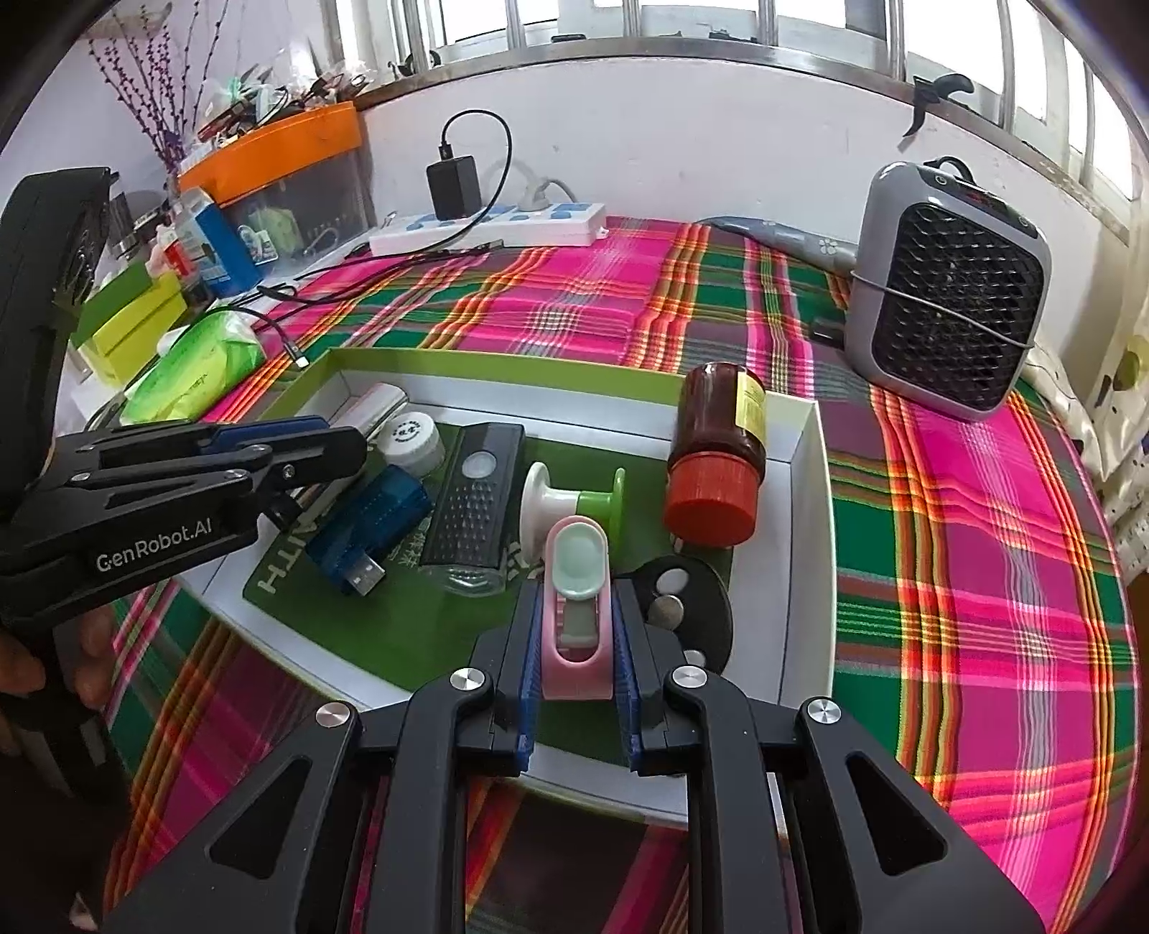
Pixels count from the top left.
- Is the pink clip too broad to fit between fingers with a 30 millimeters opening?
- no
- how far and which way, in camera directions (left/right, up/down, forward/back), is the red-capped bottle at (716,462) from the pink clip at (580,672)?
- right: 38 millimeters; up: 53 millimeters; forward: 16 millimeters
